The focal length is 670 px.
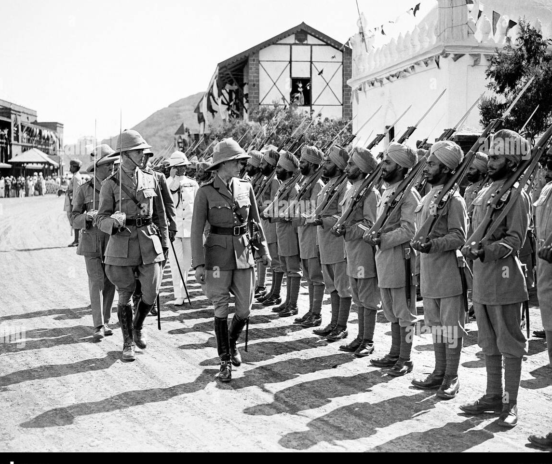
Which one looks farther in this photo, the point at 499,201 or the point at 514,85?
the point at 514,85

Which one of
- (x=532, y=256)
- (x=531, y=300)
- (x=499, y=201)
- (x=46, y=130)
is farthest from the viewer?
(x=46, y=130)

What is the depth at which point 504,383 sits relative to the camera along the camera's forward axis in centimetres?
539

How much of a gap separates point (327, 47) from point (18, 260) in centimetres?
2655

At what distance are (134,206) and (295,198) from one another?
2.64 metres

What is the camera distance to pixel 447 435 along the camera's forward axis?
477cm

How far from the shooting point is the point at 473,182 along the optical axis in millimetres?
6292

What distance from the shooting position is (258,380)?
6196mm

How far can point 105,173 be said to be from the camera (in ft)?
27.2

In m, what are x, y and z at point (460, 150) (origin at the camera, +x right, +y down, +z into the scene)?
(1.61, -0.71, 5.82)

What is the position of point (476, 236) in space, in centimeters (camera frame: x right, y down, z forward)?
(152, 4, 504)

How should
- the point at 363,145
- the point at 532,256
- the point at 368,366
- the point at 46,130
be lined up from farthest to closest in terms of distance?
the point at 46,130, the point at 363,145, the point at 532,256, the point at 368,366

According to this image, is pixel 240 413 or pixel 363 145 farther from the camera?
pixel 363 145

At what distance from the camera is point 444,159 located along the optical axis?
18.9ft

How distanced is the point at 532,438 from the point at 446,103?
12.5 meters

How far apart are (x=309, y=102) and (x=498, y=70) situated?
25.0 metres

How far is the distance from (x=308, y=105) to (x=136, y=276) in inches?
1222

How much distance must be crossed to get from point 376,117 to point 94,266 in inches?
560

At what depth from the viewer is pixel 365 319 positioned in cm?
710

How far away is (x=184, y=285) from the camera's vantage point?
857 centimetres

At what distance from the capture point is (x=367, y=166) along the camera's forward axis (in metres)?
7.30

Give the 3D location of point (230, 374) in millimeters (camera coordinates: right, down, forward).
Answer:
(-419, 1320, 6201)
